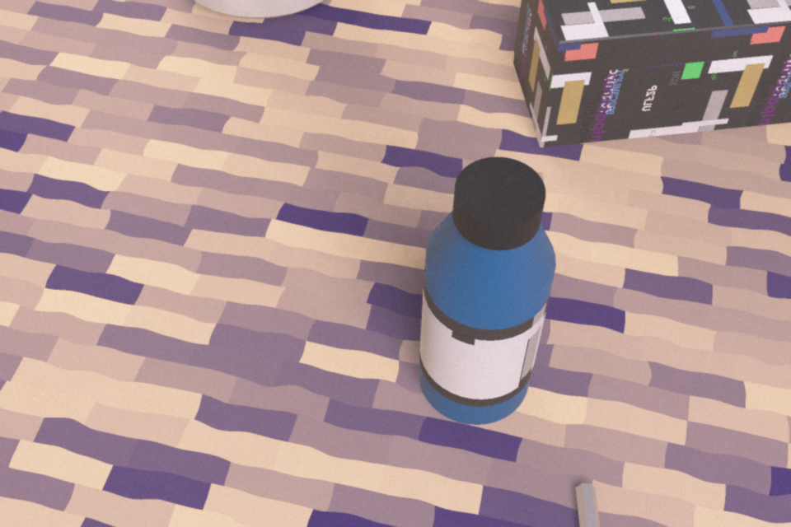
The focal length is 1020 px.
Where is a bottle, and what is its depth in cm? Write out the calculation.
Location: (485, 293)
Edges: (424, 286), (549, 295)
Apparent size = sqrt((549 - 424)^2 + (295 - 286)^2) = 125 px
Real size ≈ 4.4 cm
Distance from the camera = focal length * real size / apparent size = 1020 * 4.4 / 125 = 35.9 cm
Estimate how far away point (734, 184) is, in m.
0.496
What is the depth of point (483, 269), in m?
0.342
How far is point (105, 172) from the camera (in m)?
0.495
